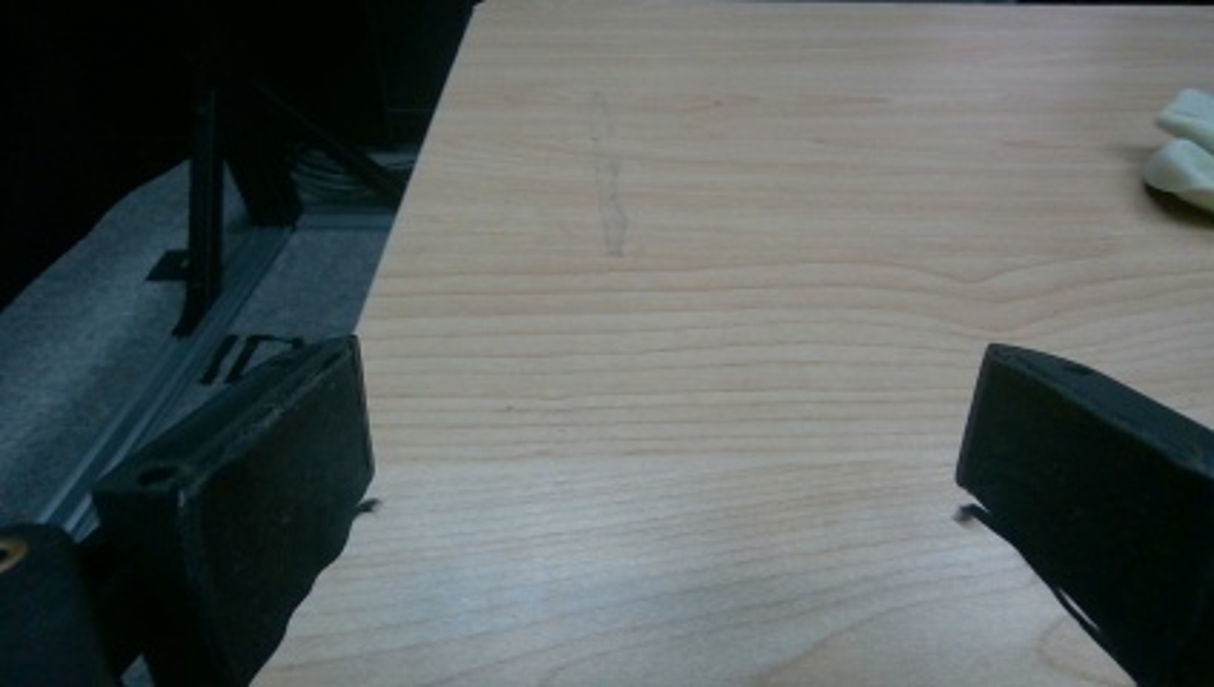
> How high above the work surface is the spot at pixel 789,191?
0.0 in
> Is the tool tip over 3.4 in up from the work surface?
No
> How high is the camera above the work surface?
4.8 in
